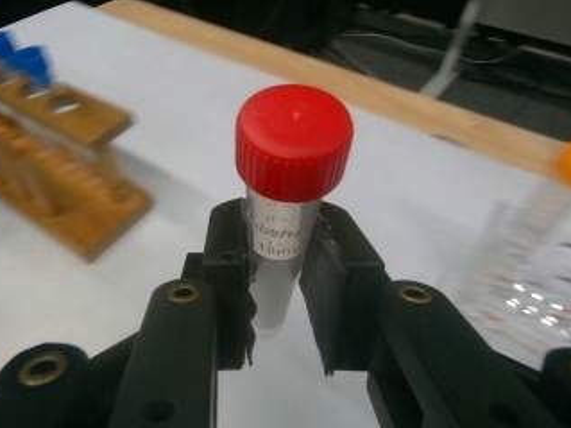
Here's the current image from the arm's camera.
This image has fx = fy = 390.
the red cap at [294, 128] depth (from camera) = 66 millimeters.
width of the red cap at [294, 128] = 19 millimeters.
